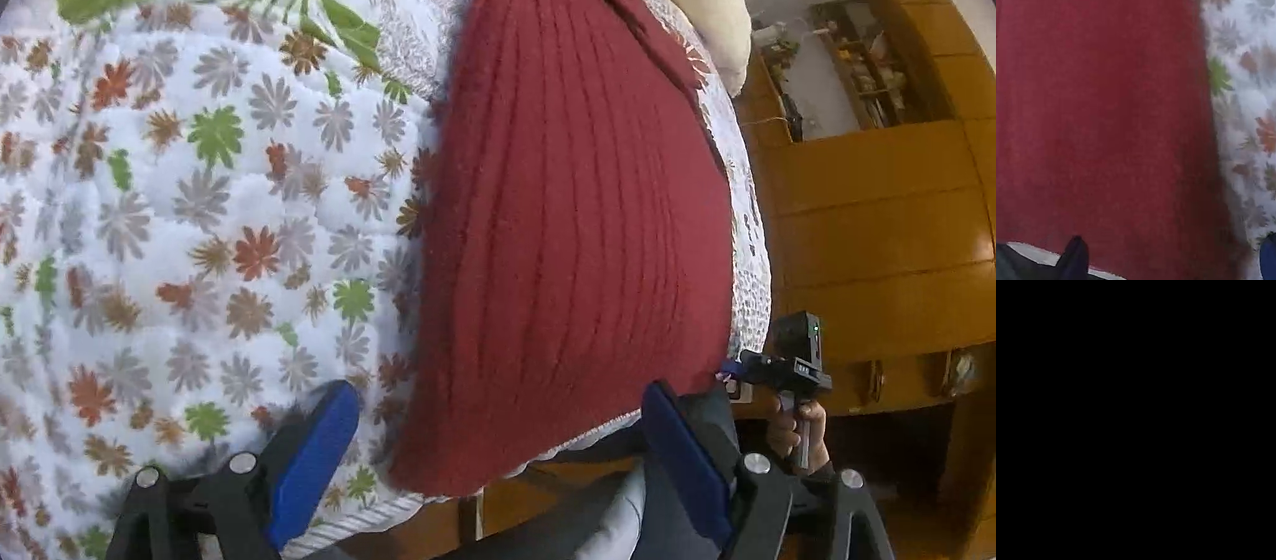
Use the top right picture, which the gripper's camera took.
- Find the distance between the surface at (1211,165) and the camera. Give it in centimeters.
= 11.9
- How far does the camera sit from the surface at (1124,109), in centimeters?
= 15.5
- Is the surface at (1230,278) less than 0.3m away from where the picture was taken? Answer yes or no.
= Yes
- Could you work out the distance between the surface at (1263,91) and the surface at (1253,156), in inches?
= 0.8
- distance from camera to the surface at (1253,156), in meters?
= 0.096
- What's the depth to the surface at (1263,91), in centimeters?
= 9.0
